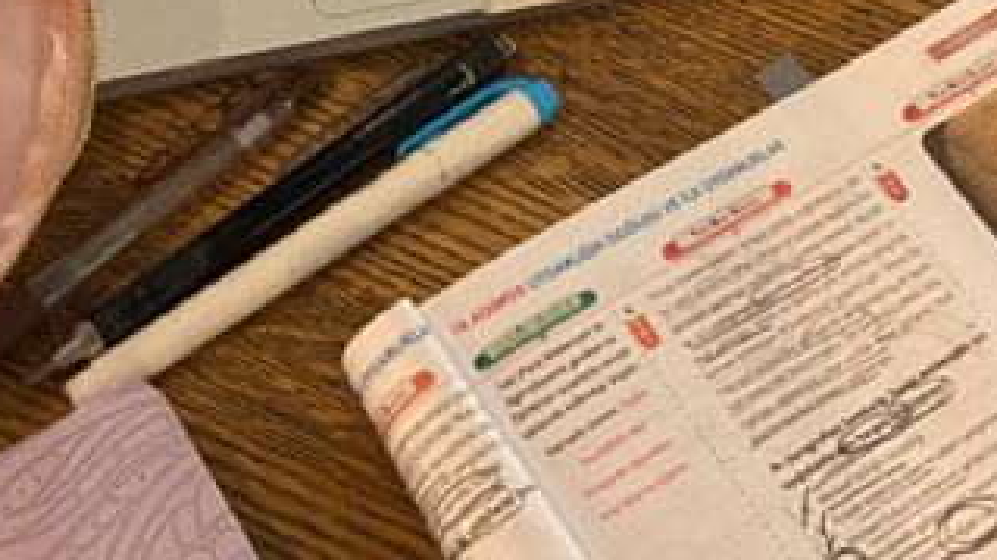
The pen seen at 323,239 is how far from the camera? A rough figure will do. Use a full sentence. The estimated depth of the pen seen at 323,239 from the camera is 33 in.
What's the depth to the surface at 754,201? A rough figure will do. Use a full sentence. The distance between the lens and the surface at 754,201 is 33 in.
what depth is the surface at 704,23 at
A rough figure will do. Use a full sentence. The depth of the surface at 704,23 is 35 in.
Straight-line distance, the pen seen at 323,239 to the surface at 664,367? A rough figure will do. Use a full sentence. The 3D distance between the pen seen at 323,239 and the surface at 664,367 comes to 3 in.
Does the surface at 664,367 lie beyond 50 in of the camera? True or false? False
